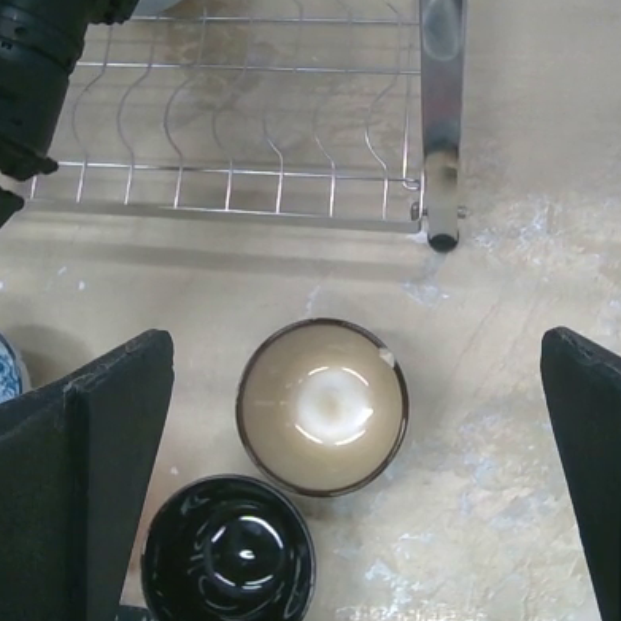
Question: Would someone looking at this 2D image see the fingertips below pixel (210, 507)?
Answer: No.

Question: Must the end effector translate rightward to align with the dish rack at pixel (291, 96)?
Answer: No

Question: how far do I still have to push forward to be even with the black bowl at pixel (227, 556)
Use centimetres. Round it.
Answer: Close to 4 cm.

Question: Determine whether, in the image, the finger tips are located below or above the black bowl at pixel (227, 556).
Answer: The finger tips appear above the black bowl at pixel (227, 556) in the image.

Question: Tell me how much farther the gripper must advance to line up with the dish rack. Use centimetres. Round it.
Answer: About 35 cm along the axis.

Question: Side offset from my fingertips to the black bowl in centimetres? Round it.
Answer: Probably 9 cm to the left.

